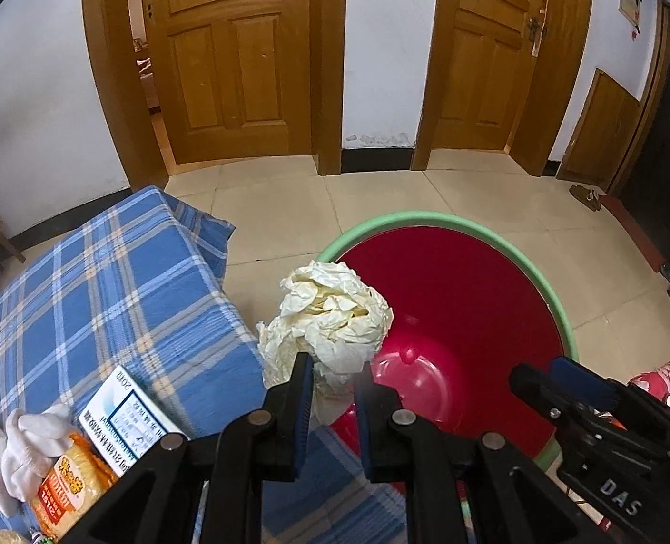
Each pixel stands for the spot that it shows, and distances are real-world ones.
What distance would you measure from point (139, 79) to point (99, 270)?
128.6cm

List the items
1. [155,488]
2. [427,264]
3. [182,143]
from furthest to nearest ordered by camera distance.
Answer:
[182,143]
[427,264]
[155,488]

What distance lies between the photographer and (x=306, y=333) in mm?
104

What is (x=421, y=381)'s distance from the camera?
40.0cm

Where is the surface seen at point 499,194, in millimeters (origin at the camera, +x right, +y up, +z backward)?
(840, 408, -1292)

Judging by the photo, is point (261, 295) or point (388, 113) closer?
point (261, 295)

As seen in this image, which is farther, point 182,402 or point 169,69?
point 169,69

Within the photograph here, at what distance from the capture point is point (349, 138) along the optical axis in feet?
3.872

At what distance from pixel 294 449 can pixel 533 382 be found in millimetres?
119

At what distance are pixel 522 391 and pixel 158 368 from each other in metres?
0.211

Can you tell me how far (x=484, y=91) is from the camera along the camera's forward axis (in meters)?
1.289

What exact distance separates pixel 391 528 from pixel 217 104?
5.106ft

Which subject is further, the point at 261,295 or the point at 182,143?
the point at 182,143

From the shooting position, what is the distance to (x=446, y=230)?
0.837ft

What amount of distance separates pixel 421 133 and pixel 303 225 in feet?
2.305

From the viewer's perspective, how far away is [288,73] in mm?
1080

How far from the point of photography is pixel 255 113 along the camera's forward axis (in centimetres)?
123.5

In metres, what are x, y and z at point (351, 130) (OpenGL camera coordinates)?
(0.071, 0.609, -1.150)

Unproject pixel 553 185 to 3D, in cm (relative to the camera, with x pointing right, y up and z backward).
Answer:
(140.9, 58.4, -144.6)

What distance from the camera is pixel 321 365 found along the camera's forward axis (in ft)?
0.334

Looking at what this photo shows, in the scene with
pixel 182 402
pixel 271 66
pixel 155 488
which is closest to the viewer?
pixel 155 488

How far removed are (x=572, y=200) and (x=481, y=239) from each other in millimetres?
1821

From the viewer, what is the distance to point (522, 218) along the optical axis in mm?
1179
